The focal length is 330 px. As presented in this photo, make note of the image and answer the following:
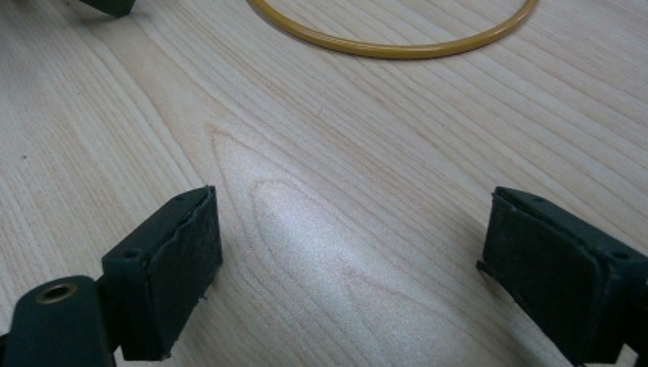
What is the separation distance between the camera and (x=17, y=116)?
0.14 metres

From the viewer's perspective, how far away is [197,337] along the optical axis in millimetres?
98

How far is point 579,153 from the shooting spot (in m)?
0.13

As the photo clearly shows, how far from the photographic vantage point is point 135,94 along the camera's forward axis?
0.478 ft

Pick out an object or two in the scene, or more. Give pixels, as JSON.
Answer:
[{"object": "ring", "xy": [382, 49]}]

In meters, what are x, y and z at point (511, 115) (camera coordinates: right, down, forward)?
(0.078, -0.028, 0.137)

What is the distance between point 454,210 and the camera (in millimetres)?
117

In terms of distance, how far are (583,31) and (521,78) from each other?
0.05m

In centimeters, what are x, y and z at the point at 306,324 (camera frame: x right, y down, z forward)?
(-0.5, 4.3, 10.0)

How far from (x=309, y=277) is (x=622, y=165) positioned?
12.4 centimetres

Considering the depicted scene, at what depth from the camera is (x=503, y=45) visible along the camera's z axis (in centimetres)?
15.8

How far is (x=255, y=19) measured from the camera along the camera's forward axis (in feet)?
0.56

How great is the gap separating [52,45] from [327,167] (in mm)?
151

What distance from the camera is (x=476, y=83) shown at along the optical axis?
0.15 m

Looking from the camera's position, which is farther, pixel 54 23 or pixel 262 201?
pixel 54 23

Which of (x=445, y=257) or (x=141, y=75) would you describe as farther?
(x=141, y=75)

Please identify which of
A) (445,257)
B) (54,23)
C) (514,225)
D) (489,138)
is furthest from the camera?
(54,23)
